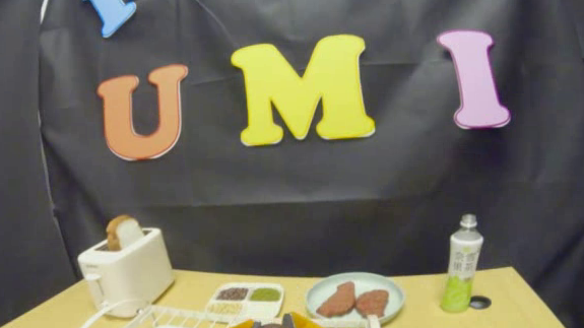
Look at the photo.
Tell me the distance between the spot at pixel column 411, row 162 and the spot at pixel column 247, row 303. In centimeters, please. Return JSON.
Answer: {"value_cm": 55.5}
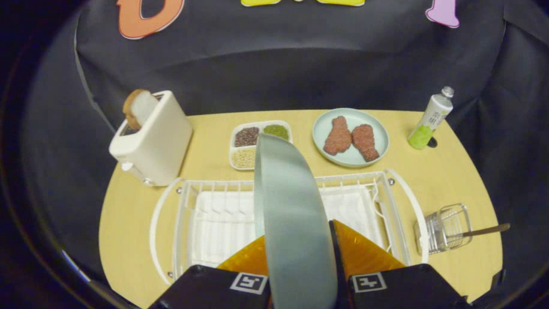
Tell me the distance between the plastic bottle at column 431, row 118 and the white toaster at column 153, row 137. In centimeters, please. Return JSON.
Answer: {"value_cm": 64.5}
